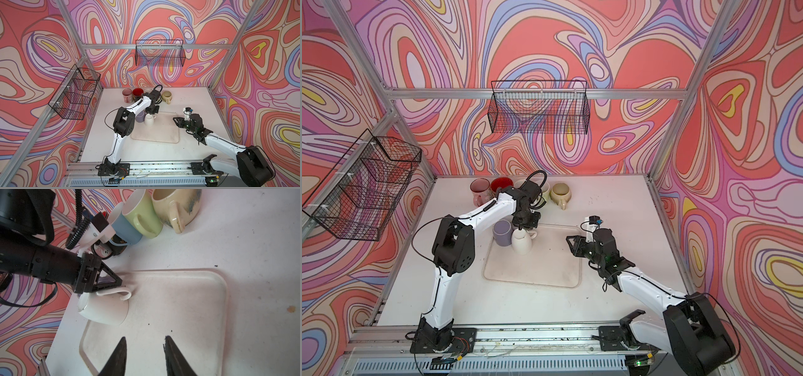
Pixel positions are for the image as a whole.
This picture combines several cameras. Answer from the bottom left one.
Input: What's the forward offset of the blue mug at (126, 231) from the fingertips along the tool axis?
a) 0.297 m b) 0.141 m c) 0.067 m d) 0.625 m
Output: a)
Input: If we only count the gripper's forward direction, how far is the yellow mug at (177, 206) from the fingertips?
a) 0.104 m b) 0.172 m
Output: b)
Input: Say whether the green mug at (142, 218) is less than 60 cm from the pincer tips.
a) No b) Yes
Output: b)
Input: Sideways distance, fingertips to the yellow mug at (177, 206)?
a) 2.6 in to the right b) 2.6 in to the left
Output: a)
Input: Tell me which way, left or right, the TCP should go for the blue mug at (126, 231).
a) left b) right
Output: a)
